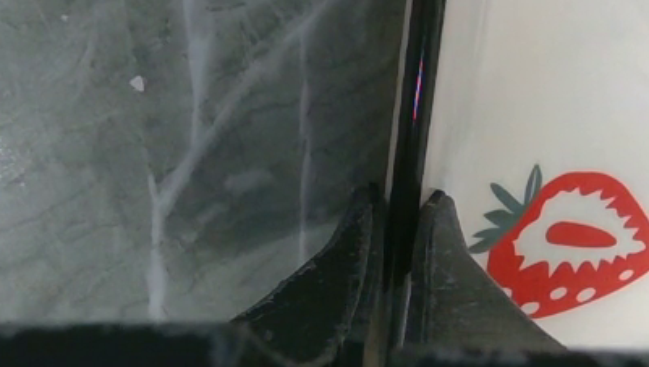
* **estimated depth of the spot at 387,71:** 141 millimetres
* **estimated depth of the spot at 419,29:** 130 millimetres
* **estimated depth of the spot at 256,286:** 160 millimetres
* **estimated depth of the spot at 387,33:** 137 millimetres
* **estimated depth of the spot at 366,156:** 150 millimetres
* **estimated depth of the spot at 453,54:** 140 millimetres
